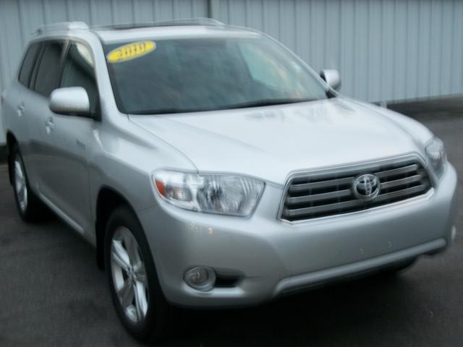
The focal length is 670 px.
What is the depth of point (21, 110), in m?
5.43
